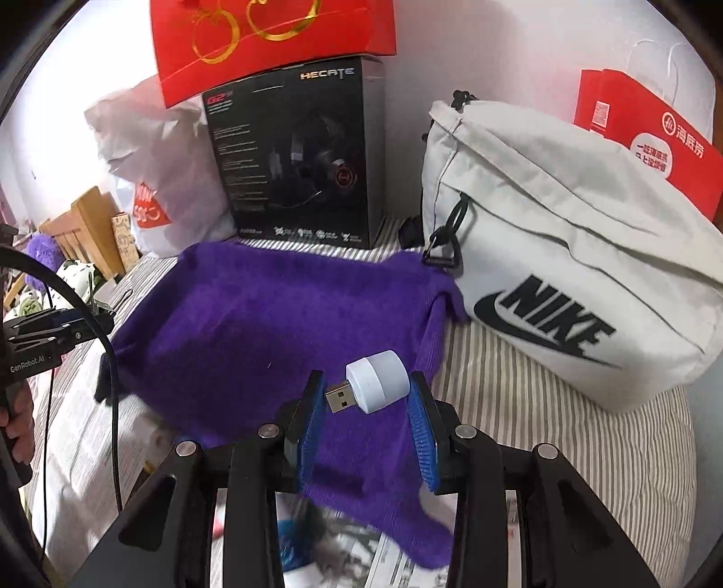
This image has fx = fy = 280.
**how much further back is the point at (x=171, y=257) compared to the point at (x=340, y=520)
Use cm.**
22.9

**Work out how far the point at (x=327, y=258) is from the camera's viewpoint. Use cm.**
28.1

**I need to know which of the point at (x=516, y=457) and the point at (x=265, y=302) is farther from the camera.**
point at (x=265, y=302)

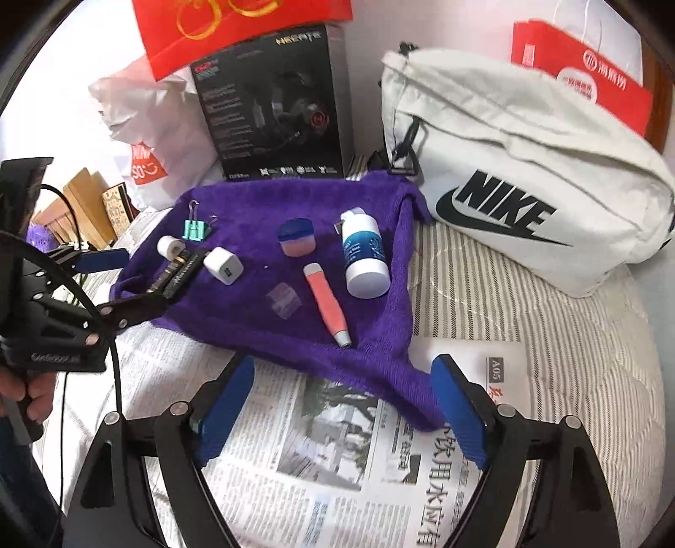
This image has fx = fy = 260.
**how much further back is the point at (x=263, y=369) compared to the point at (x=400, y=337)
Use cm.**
3.2

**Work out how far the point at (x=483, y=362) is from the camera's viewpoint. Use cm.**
17.3

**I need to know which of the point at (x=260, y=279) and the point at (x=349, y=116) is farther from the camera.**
point at (x=349, y=116)

